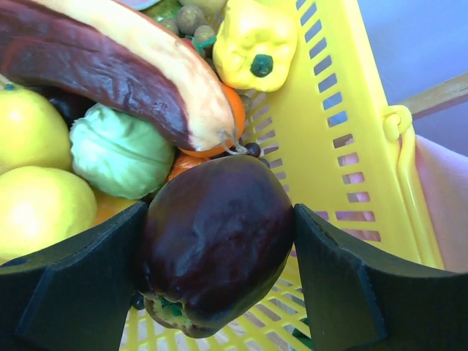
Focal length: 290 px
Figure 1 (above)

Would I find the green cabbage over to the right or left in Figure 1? left
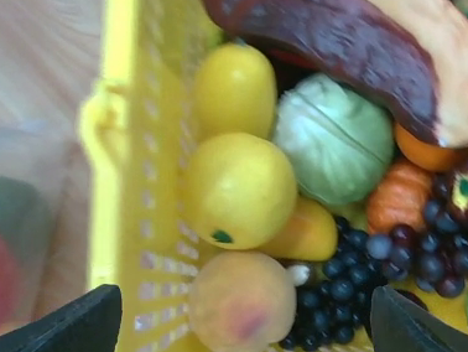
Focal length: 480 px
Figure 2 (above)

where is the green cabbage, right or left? right
